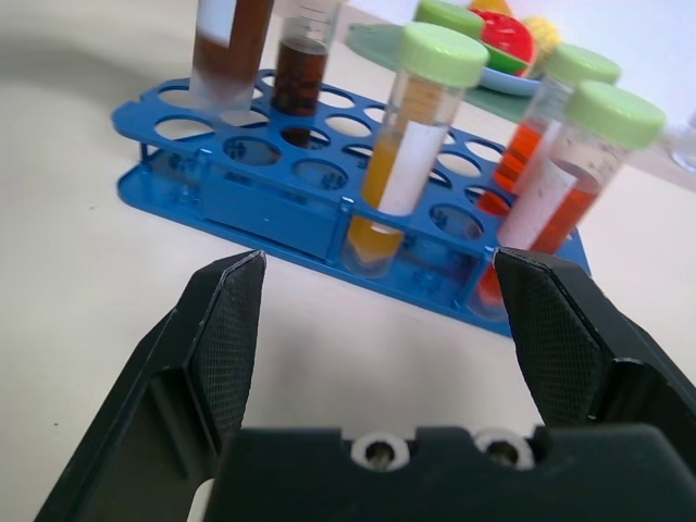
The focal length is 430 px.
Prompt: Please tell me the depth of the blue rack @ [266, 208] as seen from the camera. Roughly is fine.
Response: 20cm

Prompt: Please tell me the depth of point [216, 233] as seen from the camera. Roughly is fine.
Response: 22cm

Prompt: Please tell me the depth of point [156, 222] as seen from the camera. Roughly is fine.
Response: 22cm

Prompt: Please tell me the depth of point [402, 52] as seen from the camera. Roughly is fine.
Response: 16cm

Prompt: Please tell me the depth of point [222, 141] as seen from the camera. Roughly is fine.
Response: 21cm

